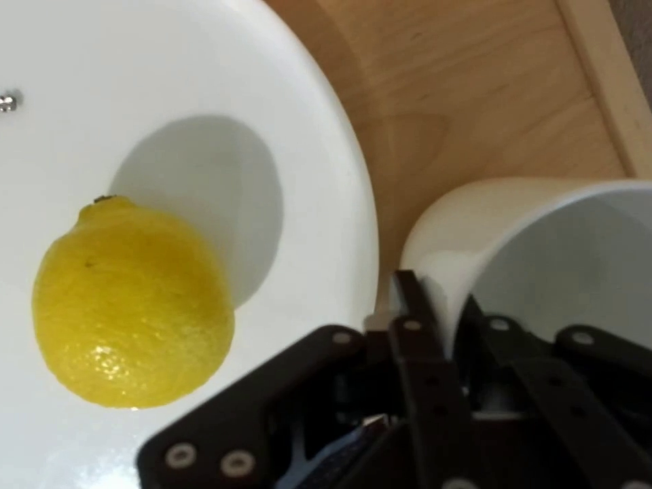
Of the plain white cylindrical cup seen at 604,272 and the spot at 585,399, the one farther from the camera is the plain white cylindrical cup seen at 604,272.
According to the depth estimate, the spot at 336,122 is 190 millimetres from the camera.
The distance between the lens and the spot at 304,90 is 191 millimetres.
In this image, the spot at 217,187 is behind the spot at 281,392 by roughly 109 millimetres.
